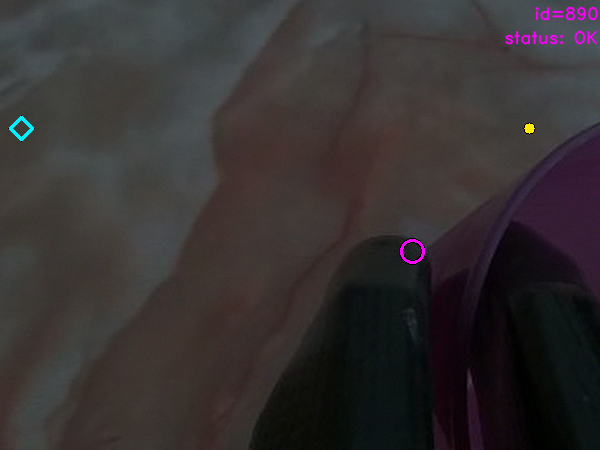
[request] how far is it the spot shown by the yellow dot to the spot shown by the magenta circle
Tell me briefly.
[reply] 12.4 cm or so.
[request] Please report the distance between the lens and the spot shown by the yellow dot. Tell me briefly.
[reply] Looks like 19.5 cm.
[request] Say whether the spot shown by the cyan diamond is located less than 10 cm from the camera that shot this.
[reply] No
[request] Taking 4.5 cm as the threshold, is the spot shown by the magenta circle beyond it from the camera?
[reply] Yes
